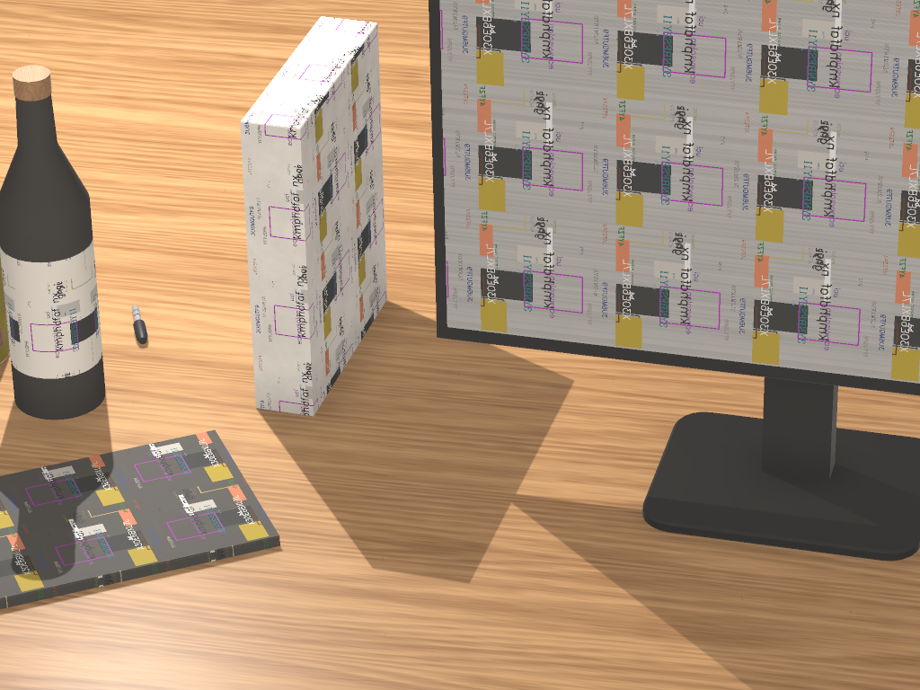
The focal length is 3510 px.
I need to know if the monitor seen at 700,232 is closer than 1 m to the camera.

no

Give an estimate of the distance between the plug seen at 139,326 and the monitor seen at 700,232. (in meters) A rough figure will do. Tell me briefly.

Straight line: 0.6 m.

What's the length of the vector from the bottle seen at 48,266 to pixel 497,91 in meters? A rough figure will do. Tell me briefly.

Best guess: 0.4 m.

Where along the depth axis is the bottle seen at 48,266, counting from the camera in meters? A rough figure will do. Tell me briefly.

2.8 m, roughly.

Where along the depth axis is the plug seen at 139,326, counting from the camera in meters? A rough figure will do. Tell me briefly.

3.0 m.

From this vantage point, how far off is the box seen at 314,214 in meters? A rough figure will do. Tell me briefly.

About 2.8 m.

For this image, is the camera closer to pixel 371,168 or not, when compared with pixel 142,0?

yes

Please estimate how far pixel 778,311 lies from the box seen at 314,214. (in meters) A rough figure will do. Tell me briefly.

Approximately 0.4 m.

